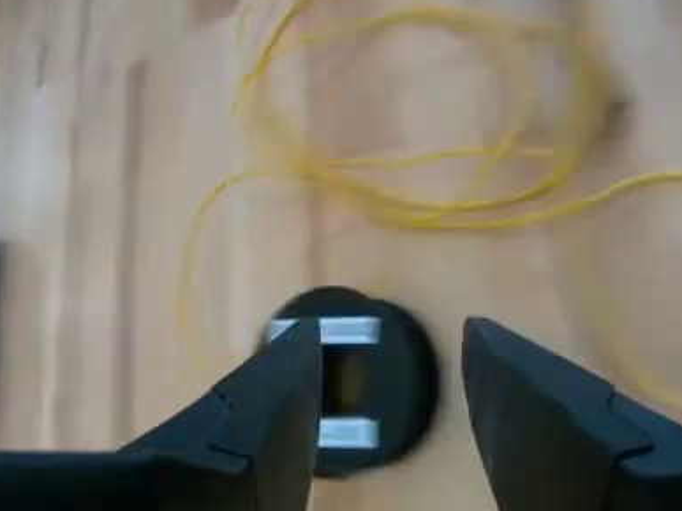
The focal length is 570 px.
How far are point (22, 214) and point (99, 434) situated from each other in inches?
6.65

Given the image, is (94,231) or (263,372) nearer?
(263,372)

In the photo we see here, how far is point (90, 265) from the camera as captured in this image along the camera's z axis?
33.6 centimetres

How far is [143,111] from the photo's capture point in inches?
13.64

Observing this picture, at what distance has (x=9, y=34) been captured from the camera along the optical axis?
17.46 inches

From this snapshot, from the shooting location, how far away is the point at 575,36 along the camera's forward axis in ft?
0.761

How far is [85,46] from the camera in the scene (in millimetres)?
392

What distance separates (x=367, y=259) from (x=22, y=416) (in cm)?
23.5

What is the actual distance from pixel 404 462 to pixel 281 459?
0.168 m

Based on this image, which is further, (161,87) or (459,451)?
(161,87)

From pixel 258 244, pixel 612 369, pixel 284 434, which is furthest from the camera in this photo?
pixel 258 244

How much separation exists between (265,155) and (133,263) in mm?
99

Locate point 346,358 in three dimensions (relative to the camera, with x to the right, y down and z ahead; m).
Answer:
(0.002, 0.038, 0.208)

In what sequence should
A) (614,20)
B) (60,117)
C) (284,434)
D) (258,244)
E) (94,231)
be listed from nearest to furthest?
1. (284,434)
2. (614,20)
3. (258,244)
4. (94,231)
5. (60,117)

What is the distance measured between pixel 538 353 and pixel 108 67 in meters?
0.368

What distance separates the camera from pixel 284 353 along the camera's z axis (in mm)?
88

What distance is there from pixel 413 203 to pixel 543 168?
0.055 meters

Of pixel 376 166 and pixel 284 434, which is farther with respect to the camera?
pixel 376 166

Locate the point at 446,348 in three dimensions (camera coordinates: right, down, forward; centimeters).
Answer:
(4.2, 3.7, 22.7)

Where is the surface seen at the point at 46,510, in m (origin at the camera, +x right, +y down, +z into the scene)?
(-0.018, 0.016, 0.035)

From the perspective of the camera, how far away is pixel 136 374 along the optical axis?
11.79 inches

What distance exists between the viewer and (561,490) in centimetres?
7.0

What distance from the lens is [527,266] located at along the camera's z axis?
8.65 inches
